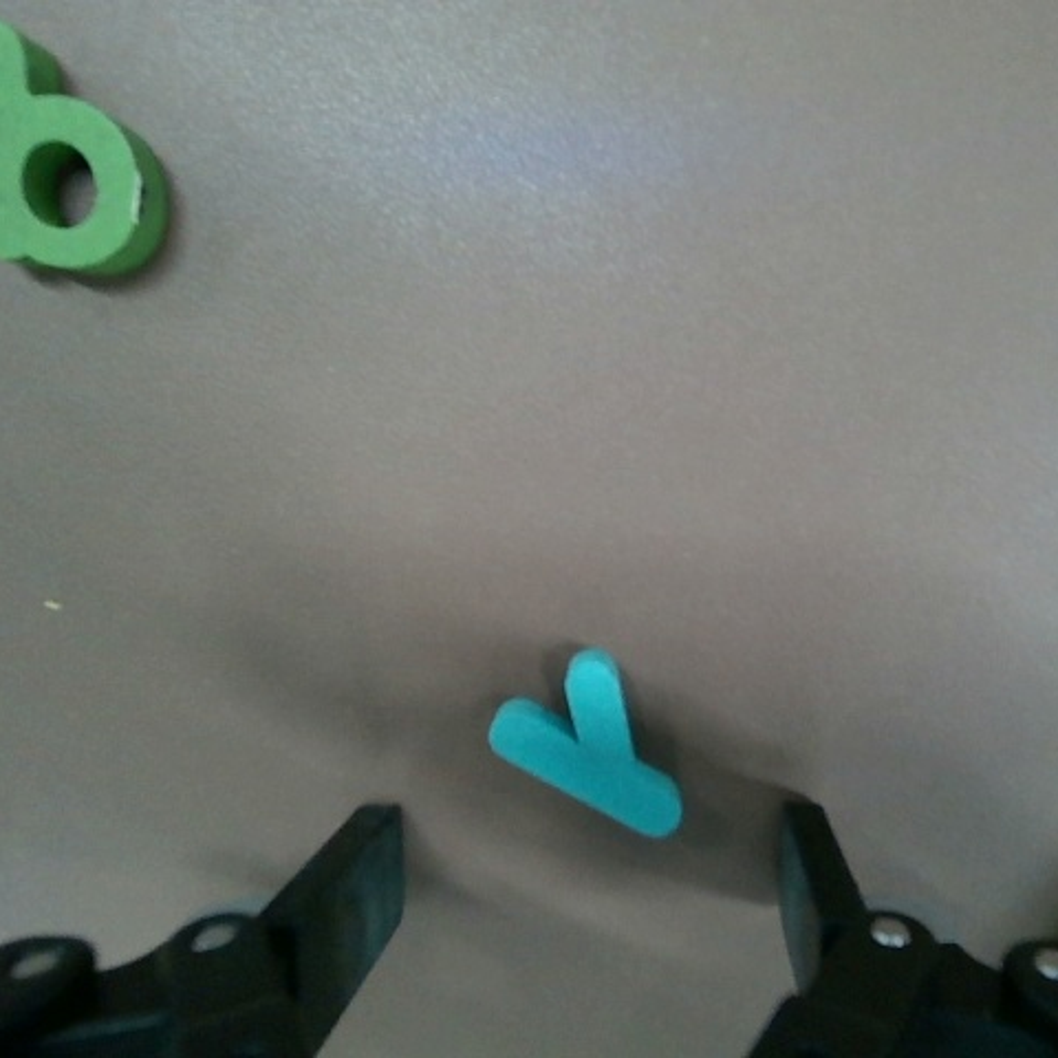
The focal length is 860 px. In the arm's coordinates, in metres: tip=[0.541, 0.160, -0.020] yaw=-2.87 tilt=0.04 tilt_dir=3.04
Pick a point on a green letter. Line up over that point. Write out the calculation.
Green letter: pixel (27, 131)
Spot straight below the gripper: (597, 843)
Offset right in the image ≈ -0.079 m
Offset up in the image ≈ 0.124 m
Image right, in the arm's axes = (cos(yaw), sin(yaw)) = (cos(-2.87), sin(-2.87)) = (-0.963, -0.268)
Image up, in the arm's axes = (-sin(yaw), cos(yaw)) = (0.268, -0.963)
Move = offset right × image right + offset up × image up = -0.079 × (-0.963, -0.268) + 0.124 × (0.268, -0.963) = (0.109, -0.098) m
New position = tip + move = (0.541, 0.160) + (0.109, -0.098) = (0.650, 0.062) m
Distance to move = √(0.109² + (-0.098)²) = 0.147 m
Lined up before the move (within 0.02 m)? 0.147 ≥ 0.02, so no
